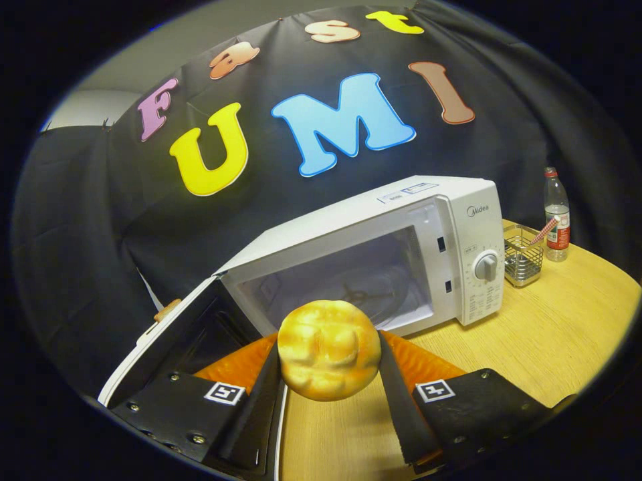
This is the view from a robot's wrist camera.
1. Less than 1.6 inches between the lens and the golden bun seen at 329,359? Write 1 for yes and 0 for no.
0
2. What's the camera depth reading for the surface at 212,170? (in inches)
As far as I can tell, the surface at 212,170 is 24 inches from the camera.
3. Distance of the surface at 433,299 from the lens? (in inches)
In camera coordinates, the surface at 433,299 has a depth of 11 inches.
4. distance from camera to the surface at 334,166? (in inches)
In camera coordinates, the surface at 334,166 has a depth of 23 inches.
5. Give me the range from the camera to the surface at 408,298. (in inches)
The surface at 408,298 sits 14 inches from the camera.
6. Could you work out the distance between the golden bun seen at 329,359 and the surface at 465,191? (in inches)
The golden bun seen at 329,359 and the surface at 465,191 are 9 inches apart.
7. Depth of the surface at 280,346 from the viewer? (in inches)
From the lens, the surface at 280,346 is about 4 inches away.
